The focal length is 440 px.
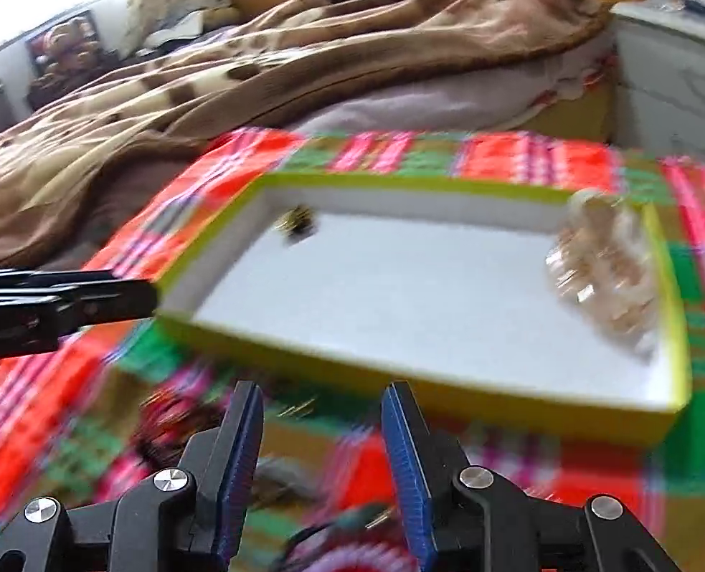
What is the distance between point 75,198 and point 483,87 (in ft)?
2.01

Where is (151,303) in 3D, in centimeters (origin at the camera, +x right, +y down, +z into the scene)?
(-9.3, 0.8, 19.1)

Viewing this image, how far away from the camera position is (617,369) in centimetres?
18.8

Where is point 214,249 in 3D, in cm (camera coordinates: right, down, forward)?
(-9.4, -2.5, 28.9)

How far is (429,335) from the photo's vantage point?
0.739ft

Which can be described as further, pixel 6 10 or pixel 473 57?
pixel 6 10

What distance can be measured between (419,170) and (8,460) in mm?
362

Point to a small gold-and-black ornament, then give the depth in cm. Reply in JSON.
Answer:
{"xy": [297, 223], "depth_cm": 30.5}

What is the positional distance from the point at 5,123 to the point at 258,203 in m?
2.42

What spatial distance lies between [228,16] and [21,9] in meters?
1.27

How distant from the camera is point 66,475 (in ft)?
0.61

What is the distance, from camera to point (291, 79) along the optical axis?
0.58 metres

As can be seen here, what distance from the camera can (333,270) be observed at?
0.901 ft

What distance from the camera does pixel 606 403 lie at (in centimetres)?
14.6

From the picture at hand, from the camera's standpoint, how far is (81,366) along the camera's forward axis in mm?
244

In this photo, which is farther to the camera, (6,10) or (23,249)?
(6,10)

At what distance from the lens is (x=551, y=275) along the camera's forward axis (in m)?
0.24
